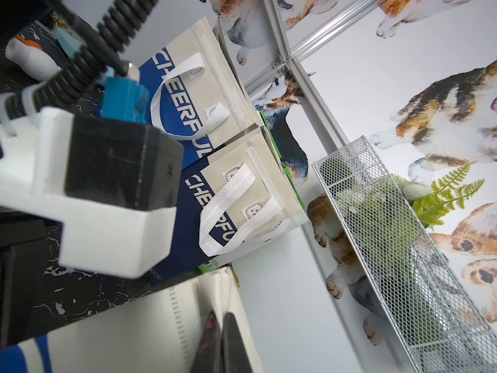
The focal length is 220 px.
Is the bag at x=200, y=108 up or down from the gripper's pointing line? up
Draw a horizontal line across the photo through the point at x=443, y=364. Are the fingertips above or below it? above
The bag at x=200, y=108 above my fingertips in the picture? yes
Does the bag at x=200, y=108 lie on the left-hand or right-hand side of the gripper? left
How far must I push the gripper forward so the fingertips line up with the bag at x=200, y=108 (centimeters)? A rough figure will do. 33 cm
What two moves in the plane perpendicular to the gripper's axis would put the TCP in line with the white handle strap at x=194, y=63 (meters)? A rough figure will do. left by 0.05 m, then up by 0.11 m
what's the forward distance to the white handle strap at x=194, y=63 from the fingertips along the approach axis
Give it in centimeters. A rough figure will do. 35 cm
